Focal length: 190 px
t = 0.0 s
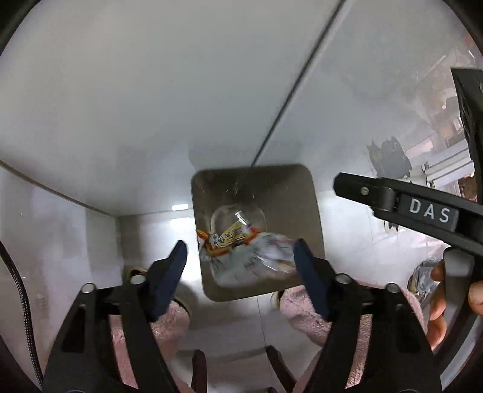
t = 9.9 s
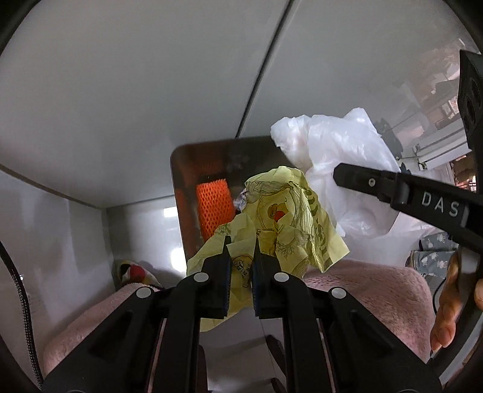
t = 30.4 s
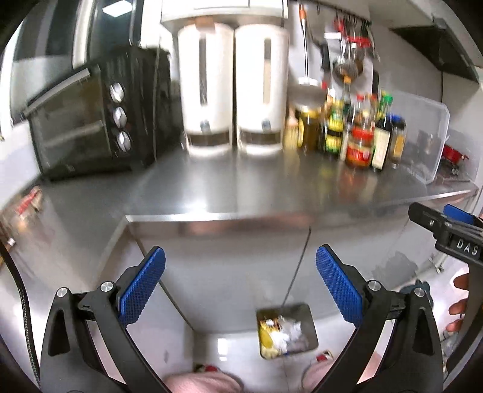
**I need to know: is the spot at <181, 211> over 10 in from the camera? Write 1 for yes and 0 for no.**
1

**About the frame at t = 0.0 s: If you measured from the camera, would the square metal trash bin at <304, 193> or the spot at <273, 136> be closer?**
the spot at <273, 136>

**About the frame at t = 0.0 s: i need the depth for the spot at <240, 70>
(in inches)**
roughly 4.3 in

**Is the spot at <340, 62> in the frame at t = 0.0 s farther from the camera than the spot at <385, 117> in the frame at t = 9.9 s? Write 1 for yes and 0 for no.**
0

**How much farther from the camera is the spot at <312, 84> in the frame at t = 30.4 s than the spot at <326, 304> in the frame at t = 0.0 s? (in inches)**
15.6 in

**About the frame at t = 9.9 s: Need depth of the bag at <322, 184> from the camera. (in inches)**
roughly 5.2 in

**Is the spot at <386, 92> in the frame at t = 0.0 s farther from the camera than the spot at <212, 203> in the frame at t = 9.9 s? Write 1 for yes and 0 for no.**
0

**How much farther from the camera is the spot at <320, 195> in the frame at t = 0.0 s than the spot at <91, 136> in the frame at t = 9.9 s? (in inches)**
21.5 in

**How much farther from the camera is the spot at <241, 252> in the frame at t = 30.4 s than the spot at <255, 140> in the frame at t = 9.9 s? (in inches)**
4.9 in

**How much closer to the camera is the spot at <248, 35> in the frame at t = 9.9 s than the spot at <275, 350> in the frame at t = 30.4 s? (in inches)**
15.4 in

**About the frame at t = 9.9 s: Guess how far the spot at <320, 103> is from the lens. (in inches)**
roughly 7.8 in

